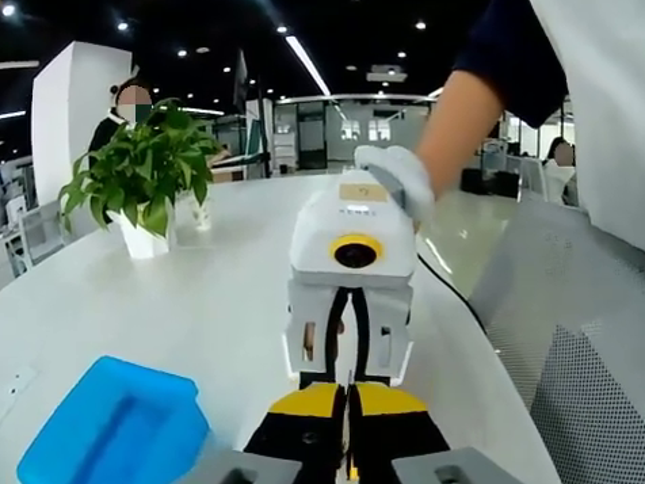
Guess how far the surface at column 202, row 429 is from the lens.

7.0 in

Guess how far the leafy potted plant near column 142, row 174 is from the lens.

16.3 in

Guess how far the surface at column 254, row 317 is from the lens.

13.7 in

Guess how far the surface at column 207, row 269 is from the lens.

19.5 in

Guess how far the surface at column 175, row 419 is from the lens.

5.8 in

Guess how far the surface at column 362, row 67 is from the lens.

186.1 in

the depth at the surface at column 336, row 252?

5.9 in

